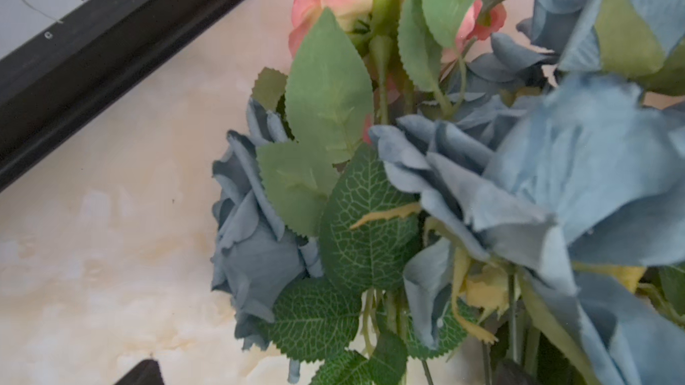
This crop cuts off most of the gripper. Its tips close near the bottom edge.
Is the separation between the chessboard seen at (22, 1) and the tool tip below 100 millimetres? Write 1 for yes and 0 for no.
0
